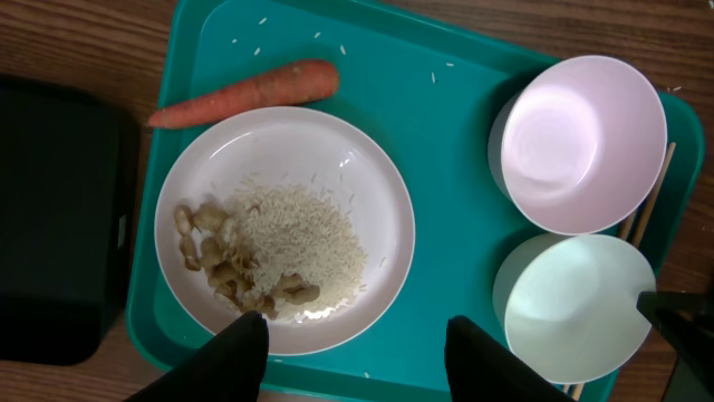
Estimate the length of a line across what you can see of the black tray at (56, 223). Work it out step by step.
Actual size ≈ 19.0 cm
Edges: (70, 88), (70, 364)
Size in pixels = 364 − 88 = 276 px
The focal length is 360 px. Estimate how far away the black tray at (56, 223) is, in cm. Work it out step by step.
Distance from the camera = focal length × actual size / size in pixels = 360 × 19.0 / 276 = 24.8 cm
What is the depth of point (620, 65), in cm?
23.3
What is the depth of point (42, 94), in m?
0.248
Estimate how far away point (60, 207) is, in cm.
26.0
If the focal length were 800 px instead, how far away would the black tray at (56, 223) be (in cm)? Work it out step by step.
Distance from the camera = focal length × actual size / size in pixels = 800 × 19.0 / 276 = 55.1 cm
